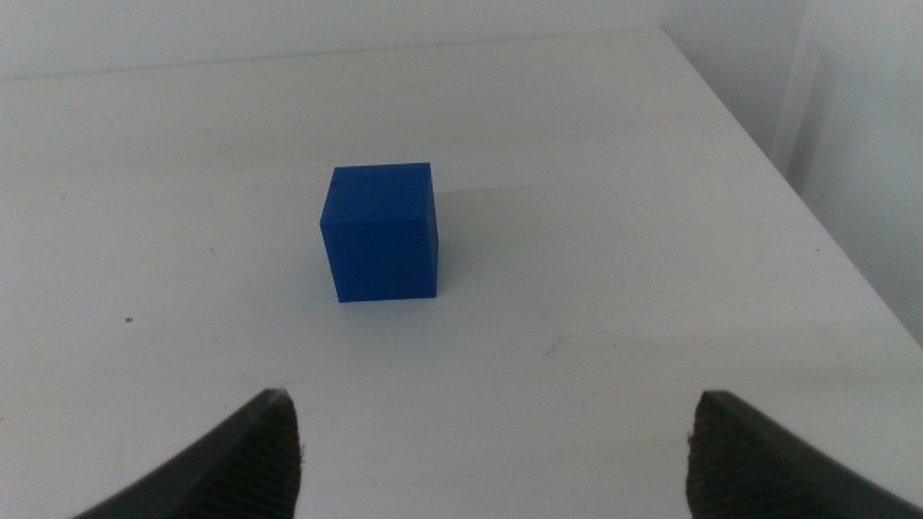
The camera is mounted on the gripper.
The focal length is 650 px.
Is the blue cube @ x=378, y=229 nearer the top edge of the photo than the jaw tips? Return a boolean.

true

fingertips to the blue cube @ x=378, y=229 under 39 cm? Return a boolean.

true

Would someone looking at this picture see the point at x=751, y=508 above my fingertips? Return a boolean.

false

